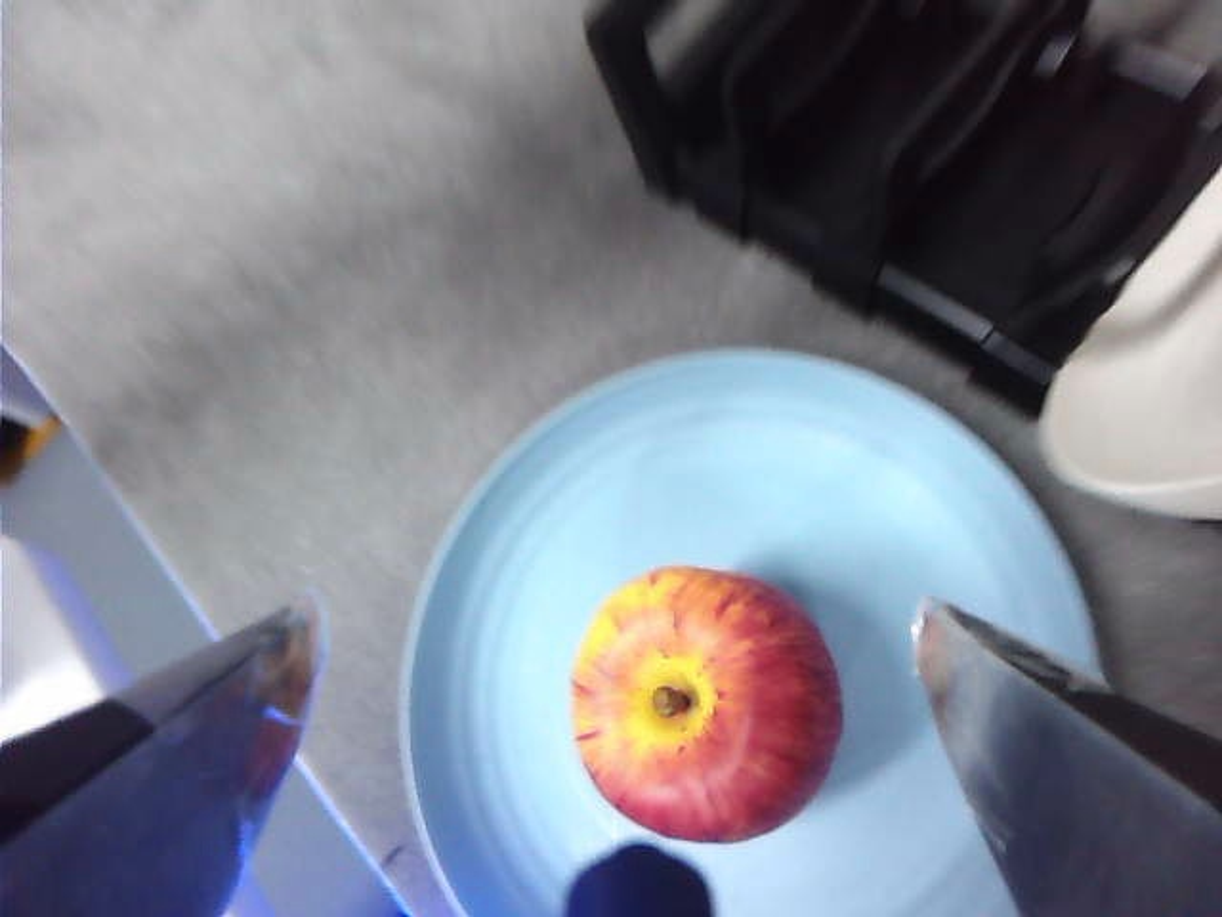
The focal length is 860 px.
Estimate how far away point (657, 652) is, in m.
0.207
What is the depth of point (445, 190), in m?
0.370
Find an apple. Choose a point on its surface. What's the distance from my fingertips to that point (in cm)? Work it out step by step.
Where the fingertips would meet: at (625, 621), depth ≈ 13.4 cm
Apple: at (707, 702), depth ≈ 20.1 cm
Ahead = object depth - fingertip depth = 20.1 - 13.4 = 6.7 cm
Right of the fingertips ≈ 1.9 cm
Down from the fingertips ≈ 3.2 cm
Straight-line distance = √(ahead² + right² + down²) = √(6.7² + 1.9² + 3.2²) = 7.7 cm
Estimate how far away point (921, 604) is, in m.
0.257
